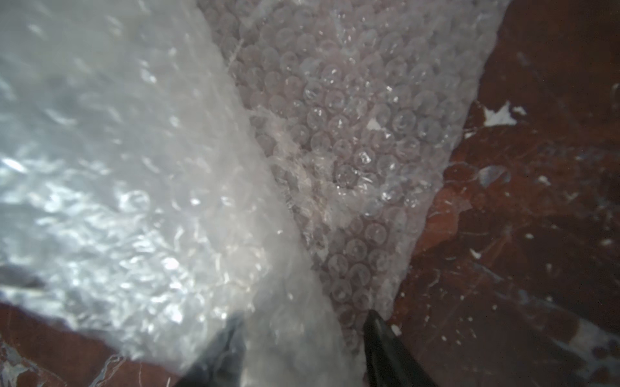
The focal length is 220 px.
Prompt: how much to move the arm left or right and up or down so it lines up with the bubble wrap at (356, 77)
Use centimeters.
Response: 2.4 cm right, 8.8 cm up

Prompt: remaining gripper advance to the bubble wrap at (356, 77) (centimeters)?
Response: 5.1 cm

